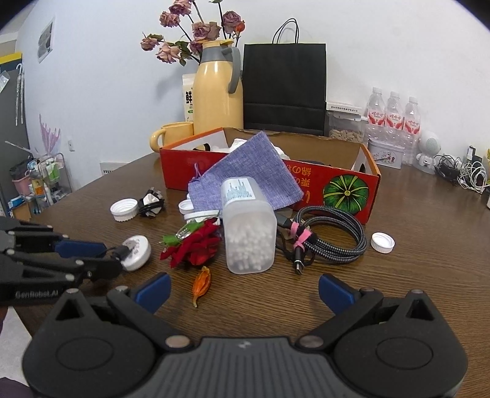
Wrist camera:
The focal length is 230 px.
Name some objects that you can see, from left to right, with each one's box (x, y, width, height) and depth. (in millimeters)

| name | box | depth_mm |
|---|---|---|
| white plastic bottle cap | [110, 198, 28, 24] | 280 |
| white plastic bottle cap | [121, 235, 30, 36] | 199 |
| yellow mug | [149, 122, 45, 30] | 567 |
| red cardboard box | [160, 128, 221, 96] | 252 |
| red fabric rose | [160, 218, 61, 50] | 191 |
| white plastic bottle cap | [179, 199, 15, 16] | 299 |
| blue cloth | [188, 132, 115, 80] | 277 |
| yellow thermos jug | [192, 40, 51, 94] | 500 |
| dried orange flower bud | [192, 266, 19, 41] | 184 |
| clear plastic cotton swab container | [221, 177, 56, 97] | 182 |
| black paper bag | [243, 19, 83, 116] | 567 |
| coiled black braided cable | [294, 206, 73, 58] | 270 |
| clear plastic water bottle | [366, 87, 19, 39] | 556 |
| white plastic bottle cap | [371, 232, 24, 22] | 227 |
| clear plastic water bottle | [385, 91, 20, 57] | 535 |
| clear plastic water bottle | [402, 97, 19, 68] | 514 |

